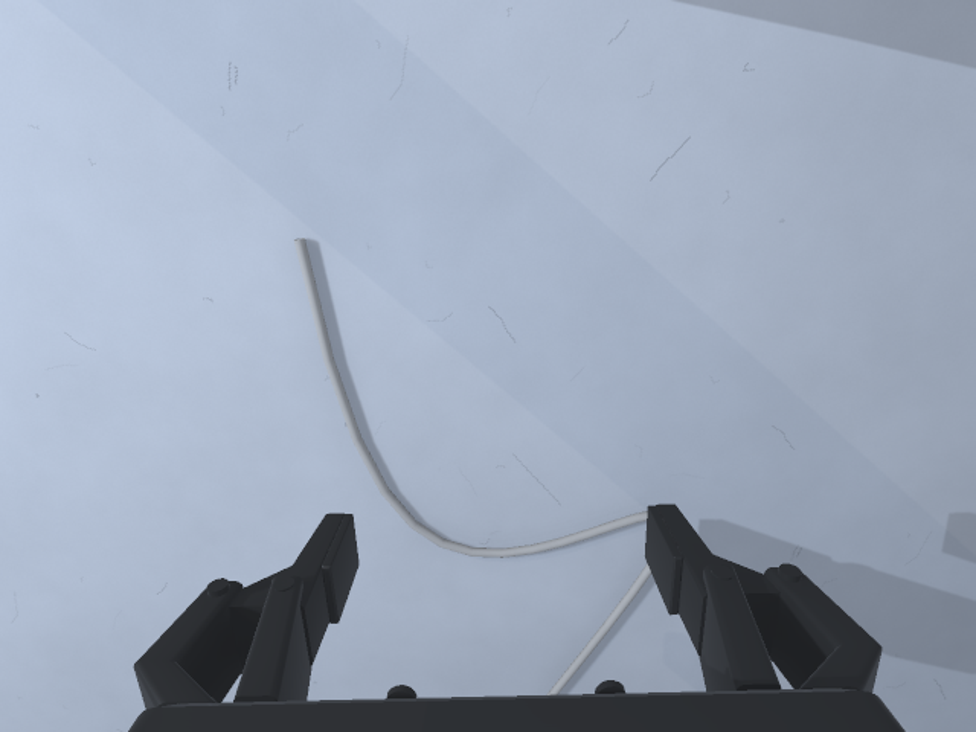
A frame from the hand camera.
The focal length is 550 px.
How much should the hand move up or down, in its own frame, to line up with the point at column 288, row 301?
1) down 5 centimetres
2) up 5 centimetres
2

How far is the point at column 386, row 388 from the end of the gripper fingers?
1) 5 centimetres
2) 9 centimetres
2

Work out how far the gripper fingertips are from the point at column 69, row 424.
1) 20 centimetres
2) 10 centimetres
1

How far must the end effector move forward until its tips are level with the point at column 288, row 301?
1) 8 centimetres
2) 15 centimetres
1

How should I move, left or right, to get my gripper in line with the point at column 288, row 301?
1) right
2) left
2

